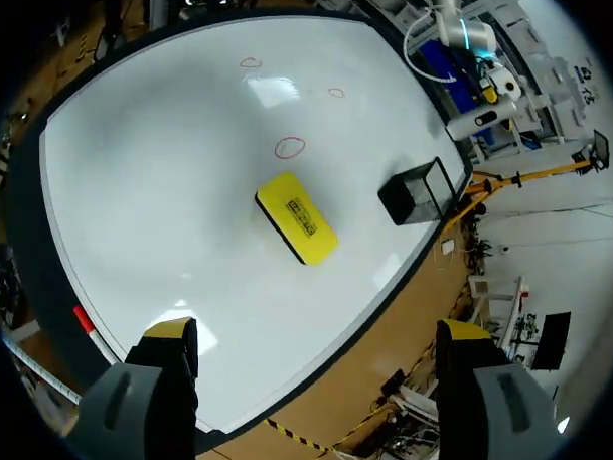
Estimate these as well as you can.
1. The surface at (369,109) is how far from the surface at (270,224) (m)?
around 0.297 m
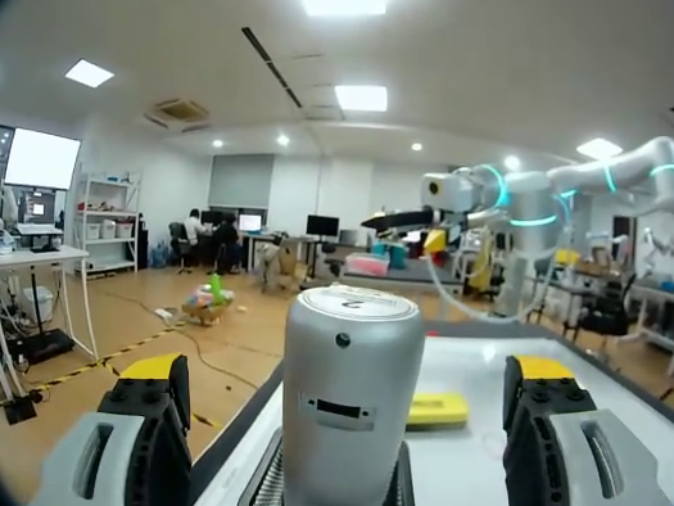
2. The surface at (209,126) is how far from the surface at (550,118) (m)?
around 5.124 m
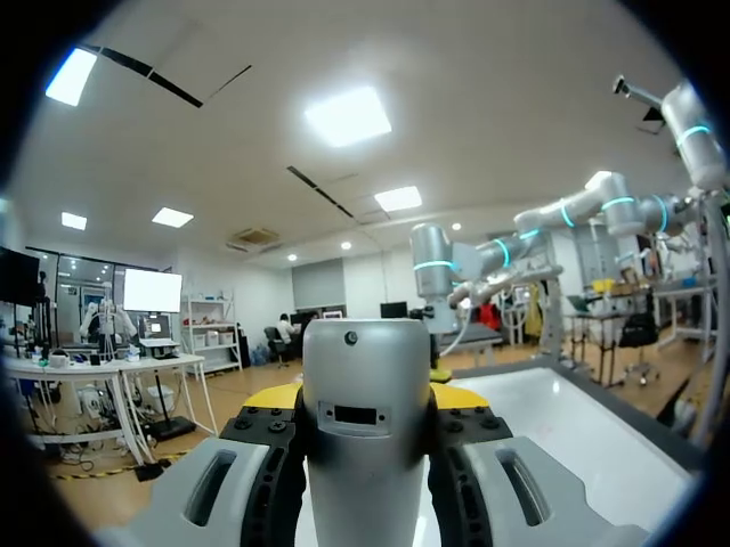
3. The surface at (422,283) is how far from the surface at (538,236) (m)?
around 0.512 m
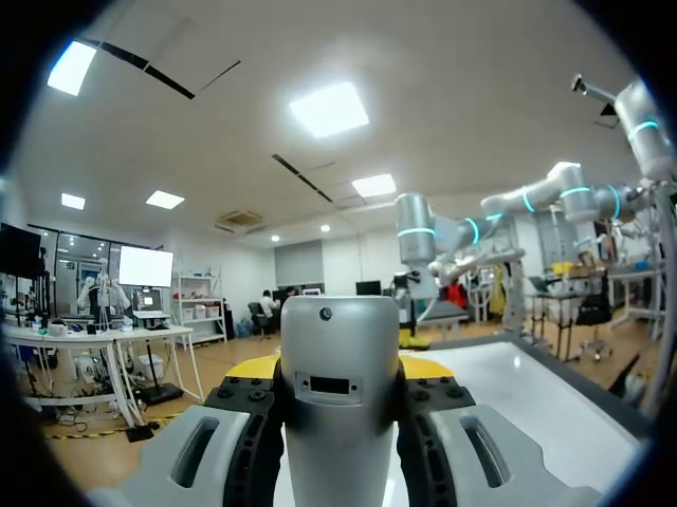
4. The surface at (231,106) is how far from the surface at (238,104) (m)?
around 0.074 m
